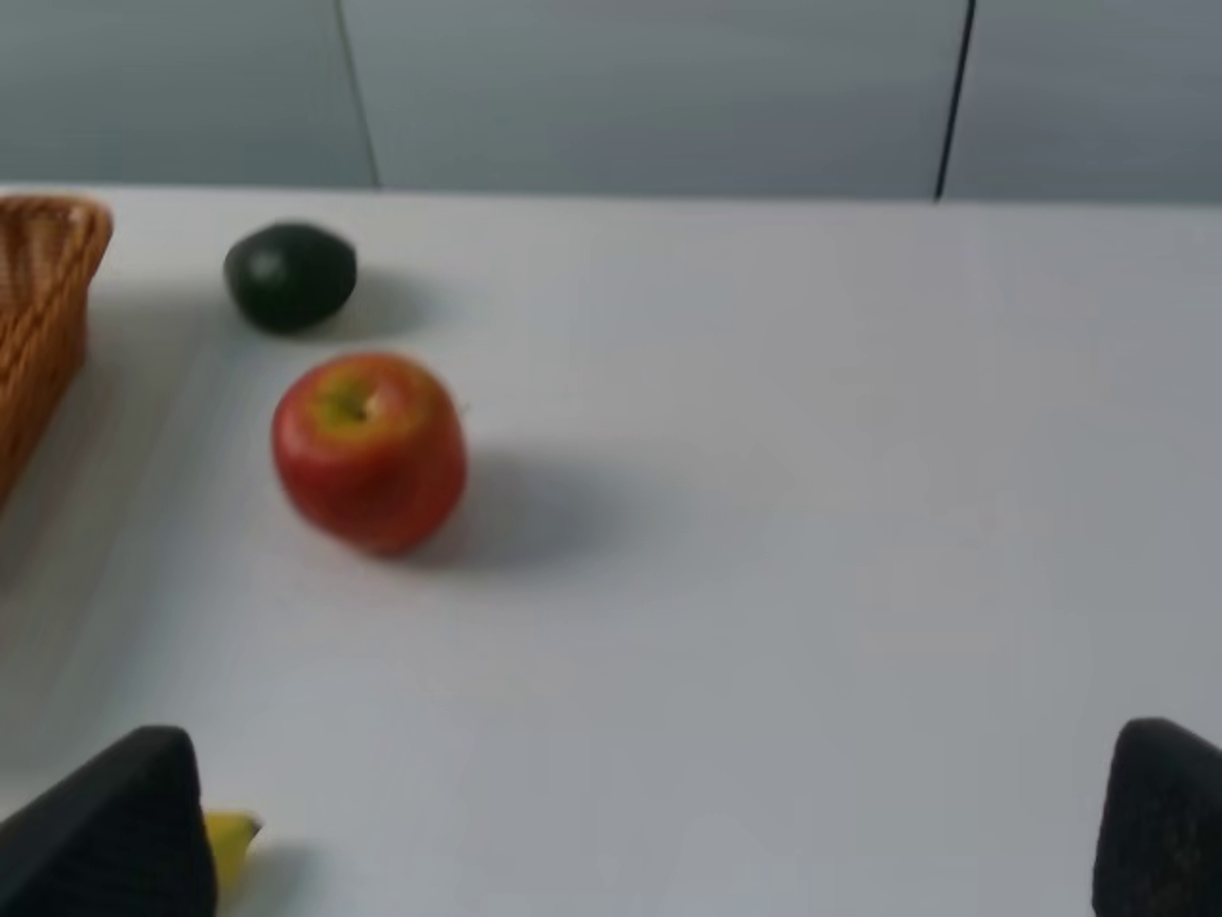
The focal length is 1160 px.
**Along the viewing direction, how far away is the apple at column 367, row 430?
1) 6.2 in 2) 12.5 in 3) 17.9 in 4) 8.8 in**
3) 17.9 in

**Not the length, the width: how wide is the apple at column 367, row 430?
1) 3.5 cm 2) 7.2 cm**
2) 7.2 cm

